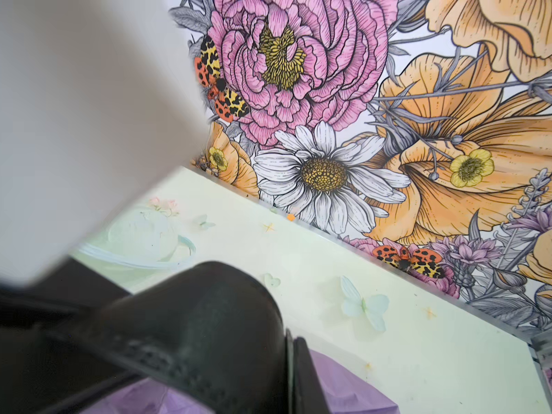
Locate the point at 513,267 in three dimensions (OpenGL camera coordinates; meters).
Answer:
(0.463, -0.110, -0.456)

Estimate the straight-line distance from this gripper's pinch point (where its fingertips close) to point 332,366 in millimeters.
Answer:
272

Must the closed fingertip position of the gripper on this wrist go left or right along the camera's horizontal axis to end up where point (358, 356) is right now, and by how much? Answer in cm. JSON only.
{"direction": "right", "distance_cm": 14.2}

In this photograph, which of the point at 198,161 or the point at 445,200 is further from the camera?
the point at 198,161

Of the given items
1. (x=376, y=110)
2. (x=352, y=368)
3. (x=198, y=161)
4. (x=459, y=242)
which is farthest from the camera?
(x=198, y=161)

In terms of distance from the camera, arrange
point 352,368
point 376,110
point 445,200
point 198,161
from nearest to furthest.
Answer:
point 352,368 < point 376,110 < point 445,200 < point 198,161

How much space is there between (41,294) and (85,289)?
1.1 cm

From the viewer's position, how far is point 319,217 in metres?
0.59

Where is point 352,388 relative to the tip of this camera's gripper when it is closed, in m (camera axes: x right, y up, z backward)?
(0.100, -0.167, -0.203)

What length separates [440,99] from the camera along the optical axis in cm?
37.4

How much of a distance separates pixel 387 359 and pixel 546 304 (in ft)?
1.19

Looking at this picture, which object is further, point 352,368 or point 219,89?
point 219,89

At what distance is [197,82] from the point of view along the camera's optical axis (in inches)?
20.83

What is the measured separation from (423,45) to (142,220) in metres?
0.57

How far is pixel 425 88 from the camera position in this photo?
0.38 meters

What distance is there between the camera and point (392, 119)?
16.27 inches

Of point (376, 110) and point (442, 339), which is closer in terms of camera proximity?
point (376, 110)

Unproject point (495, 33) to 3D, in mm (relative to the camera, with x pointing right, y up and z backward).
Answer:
(288, 212, -319)

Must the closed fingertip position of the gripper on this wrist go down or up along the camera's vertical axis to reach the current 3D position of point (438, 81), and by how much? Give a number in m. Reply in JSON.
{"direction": "up", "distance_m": 0.231}

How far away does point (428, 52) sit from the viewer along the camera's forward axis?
35.3 cm

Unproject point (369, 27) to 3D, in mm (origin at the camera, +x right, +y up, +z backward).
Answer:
(141, 253, -365)

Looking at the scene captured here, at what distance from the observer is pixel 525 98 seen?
1.102 feet

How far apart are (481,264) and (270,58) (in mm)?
569

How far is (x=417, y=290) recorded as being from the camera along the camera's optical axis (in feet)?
1.69

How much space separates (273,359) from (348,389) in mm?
301

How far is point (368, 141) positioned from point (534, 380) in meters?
0.52

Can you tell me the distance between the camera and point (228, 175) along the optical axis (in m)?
0.64
